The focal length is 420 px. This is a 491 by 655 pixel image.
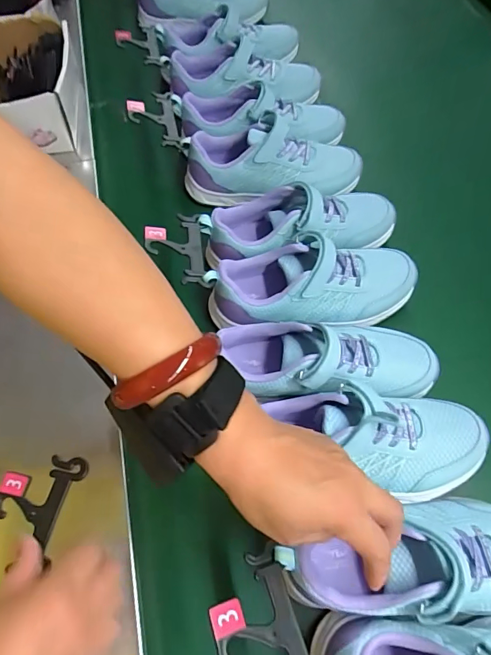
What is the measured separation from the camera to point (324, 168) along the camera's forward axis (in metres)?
0.56

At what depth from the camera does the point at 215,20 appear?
0.64 m

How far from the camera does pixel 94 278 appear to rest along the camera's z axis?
209 millimetres

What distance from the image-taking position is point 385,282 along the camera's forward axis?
0.47m

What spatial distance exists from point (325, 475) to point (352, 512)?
24 mm

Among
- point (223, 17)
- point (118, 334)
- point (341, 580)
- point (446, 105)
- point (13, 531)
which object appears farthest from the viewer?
point (446, 105)

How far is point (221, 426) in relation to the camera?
22.1 centimetres

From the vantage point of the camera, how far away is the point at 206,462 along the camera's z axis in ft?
0.79

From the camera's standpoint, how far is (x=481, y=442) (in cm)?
38.5

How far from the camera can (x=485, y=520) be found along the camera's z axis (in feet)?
1.18

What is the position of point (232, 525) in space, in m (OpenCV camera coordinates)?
(-0.012, 0.189, 0.402)

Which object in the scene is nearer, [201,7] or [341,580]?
[341,580]

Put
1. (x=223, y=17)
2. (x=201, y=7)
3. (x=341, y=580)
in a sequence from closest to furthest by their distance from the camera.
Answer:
(x=341, y=580) → (x=223, y=17) → (x=201, y=7)

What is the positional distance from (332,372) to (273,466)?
17.9 centimetres

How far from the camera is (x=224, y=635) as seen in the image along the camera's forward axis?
277mm

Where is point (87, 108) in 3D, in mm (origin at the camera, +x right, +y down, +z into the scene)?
(-270, -374, 722)

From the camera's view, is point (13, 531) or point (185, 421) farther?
point (13, 531)

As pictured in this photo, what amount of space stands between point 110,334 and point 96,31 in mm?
1035

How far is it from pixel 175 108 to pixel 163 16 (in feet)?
0.92

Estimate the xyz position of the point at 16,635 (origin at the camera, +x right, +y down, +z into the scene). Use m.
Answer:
(-0.139, 0.187, 0.257)

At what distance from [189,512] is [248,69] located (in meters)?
0.59

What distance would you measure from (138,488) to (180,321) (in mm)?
252
